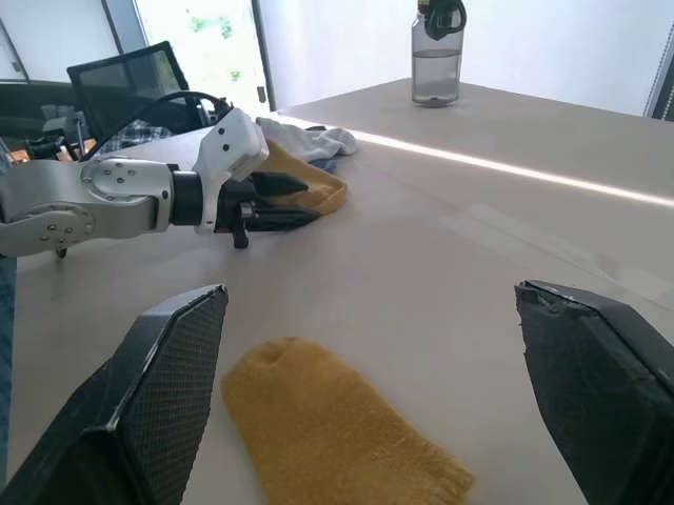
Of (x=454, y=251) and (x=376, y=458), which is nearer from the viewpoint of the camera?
(x=376, y=458)

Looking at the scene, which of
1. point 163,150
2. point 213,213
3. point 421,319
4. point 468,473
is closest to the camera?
point 468,473

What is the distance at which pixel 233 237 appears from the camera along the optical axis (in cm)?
38.3

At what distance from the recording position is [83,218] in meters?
0.31

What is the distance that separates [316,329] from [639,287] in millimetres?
235

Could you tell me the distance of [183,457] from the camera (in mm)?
73

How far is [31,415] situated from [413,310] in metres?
0.26

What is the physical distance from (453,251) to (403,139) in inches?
11.29

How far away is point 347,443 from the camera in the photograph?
20.6cm

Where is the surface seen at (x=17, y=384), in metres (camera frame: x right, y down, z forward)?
(-0.210, 0.089, 0.275)

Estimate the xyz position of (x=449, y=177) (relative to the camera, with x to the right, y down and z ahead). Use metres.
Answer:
(0.134, -0.086, 0.475)

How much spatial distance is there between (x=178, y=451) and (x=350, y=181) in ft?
1.44

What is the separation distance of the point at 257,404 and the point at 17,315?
0.24 m

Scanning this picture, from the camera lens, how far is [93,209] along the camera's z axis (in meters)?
0.31

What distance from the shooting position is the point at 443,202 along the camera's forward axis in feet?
1.40

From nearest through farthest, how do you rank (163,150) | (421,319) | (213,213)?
(421,319)
(213,213)
(163,150)

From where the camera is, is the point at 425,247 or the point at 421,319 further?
the point at 425,247

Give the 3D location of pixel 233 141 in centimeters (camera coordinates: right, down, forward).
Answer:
(-7.9, -8.9, 33.4)

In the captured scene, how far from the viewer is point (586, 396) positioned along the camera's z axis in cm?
7.0

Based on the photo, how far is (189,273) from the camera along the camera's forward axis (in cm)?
35.9

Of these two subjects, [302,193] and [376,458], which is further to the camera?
[302,193]

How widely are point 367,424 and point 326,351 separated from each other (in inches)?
2.10

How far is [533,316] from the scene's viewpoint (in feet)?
0.29
